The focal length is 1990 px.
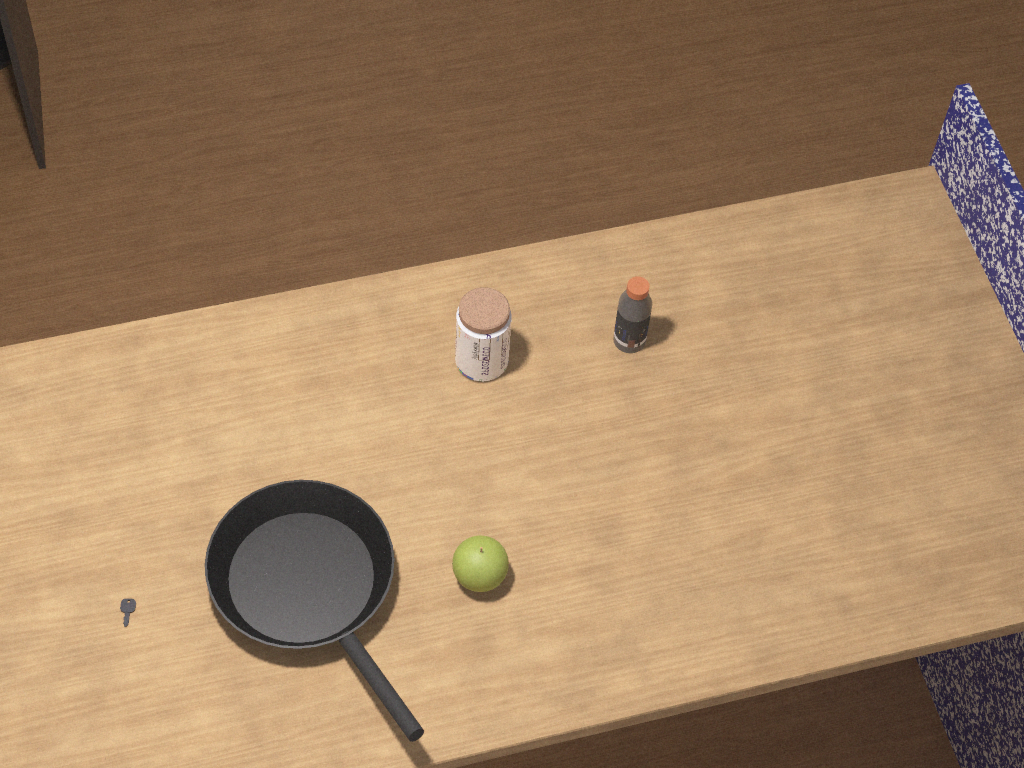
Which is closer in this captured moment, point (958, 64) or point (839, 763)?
point (839, 763)

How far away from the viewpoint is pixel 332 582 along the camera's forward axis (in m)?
2.553

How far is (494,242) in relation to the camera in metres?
3.917

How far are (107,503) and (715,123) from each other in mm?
1905

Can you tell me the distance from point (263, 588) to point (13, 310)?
4.758 feet

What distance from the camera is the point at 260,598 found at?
2536 millimetres

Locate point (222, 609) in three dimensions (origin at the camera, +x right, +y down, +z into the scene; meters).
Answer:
(-0.362, 0.282, 2.486)

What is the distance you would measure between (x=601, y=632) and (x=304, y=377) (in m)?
0.548

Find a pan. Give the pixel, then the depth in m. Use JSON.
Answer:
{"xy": [306, 574], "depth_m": 2.557}

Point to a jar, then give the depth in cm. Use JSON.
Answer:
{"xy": [483, 334], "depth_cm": 263.3}

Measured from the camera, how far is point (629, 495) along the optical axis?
104.07 inches

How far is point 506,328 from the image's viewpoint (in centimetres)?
264.4

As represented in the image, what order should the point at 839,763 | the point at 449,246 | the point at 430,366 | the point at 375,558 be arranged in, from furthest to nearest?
the point at 449,246, the point at 839,763, the point at 430,366, the point at 375,558

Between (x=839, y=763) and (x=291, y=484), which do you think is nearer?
(x=291, y=484)

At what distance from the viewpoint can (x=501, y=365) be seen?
271.0 cm

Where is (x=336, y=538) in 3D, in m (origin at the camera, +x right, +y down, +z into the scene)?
(-0.229, 0.201, 2.587)

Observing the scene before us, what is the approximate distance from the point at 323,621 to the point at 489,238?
5.021 feet

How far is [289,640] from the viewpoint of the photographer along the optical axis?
98.70 inches

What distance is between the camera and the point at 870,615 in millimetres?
2563
